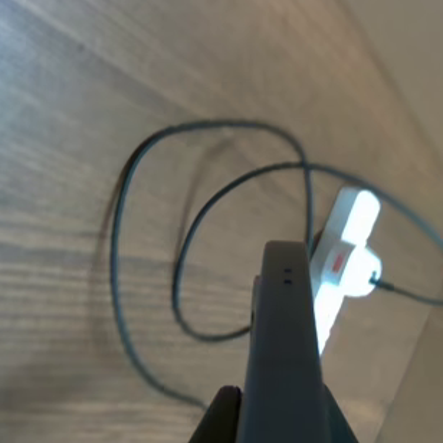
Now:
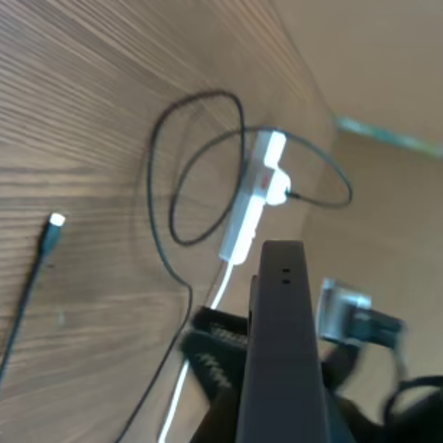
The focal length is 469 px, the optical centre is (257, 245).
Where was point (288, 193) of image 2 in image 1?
[375, 281]
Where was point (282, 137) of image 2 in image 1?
[373, 203]
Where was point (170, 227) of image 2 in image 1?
[174, 311]
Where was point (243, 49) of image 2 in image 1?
[304, 73]
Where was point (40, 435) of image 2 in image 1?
out of view
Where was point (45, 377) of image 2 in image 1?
out of view
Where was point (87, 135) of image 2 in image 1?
out of view
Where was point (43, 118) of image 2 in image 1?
out of view
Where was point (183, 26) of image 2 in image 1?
[185, 15]
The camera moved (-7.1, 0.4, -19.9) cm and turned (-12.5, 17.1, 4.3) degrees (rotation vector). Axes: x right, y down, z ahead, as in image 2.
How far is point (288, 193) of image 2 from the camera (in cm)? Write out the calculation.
Match in image 1: (375, 281)
Lens distortion: small
With the camera's turn undone = (375, 281) rotated by (12.5, -17.1, -4.3) degrees = (231, 174)
Disparity in x = 231 − 288 = -57 px
Pixels from centre = 231 − 257 = -26 px
Depth = (focal length × move right − pixels from centre × move ahead) ÷ disparity = (469 × (-7.1) − (-26) × (-19.9)) ÷ (-57) = (-3329.9 − 517.4) ÷ (-57) = -3847.3 ÷ (-57) = 67.5 cm
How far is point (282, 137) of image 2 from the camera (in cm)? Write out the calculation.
Match in image 1: (373, 203)
Lens distortion: small
With the camera's turn undone = (373, 203) rotated by (12.5, -17.1, -4.3) degrees = (225, 95)
Disparity in x = 225 − 282 = -57 px
Pixels from centre = 225 − 257 = -32 px
Depth = (focal length × move right − pixels from centre × move ahead) ÷ disparity = (469 × (-7.1) − (-32) × (-19.9)) ÷ (-57) = (-3329.9 − 636.8) ÷ (-57) = -3966.7 ÷ (-57) = 69.6 cm
